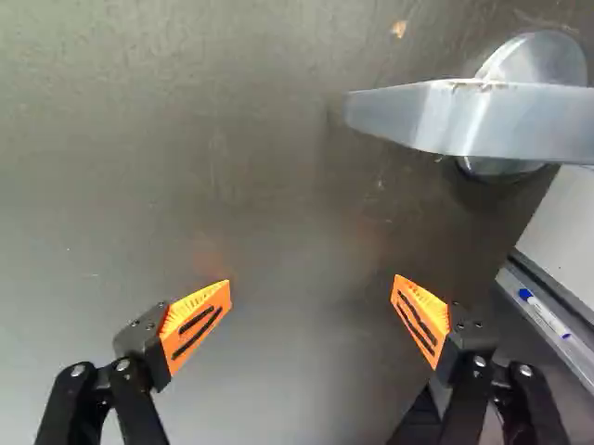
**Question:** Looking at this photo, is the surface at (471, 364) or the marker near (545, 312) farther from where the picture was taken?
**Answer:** marker near (545, 312)

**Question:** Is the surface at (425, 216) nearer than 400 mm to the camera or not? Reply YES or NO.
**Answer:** YES

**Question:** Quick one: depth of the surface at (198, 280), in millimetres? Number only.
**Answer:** 238

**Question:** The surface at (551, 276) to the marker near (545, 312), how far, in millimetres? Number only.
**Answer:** 94

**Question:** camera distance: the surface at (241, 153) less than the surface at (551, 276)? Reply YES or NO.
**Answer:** YES

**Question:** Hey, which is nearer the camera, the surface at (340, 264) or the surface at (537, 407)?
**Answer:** surface at (537, 407)

